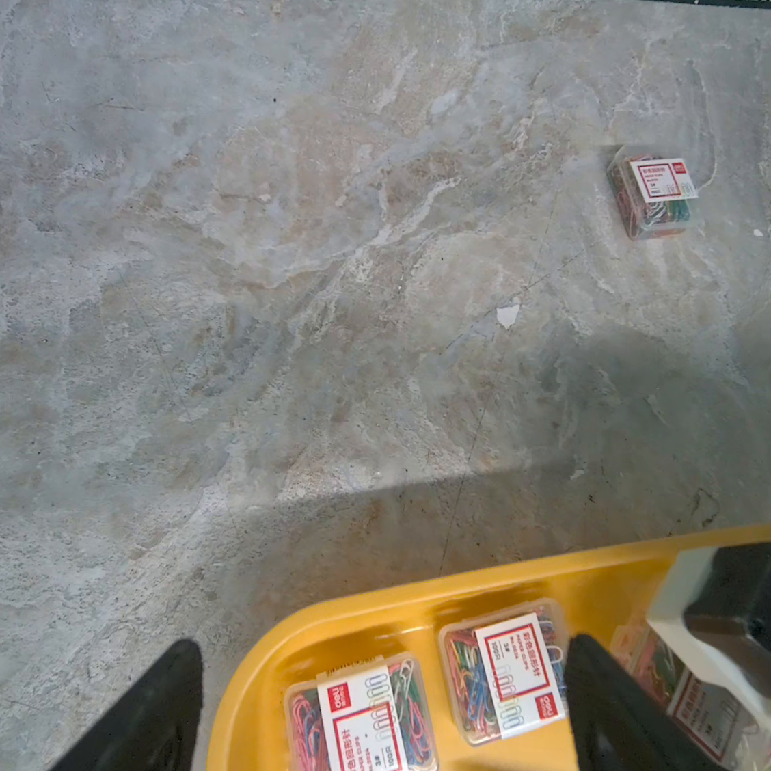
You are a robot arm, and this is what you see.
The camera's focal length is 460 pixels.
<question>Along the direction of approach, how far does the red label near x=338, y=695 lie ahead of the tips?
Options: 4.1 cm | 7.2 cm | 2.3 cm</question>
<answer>7.2 cm</answer>
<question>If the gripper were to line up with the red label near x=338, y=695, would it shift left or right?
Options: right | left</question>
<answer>left</answer>
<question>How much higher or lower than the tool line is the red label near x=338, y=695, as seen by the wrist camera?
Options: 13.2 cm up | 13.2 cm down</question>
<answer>13.2 cm down</answer>
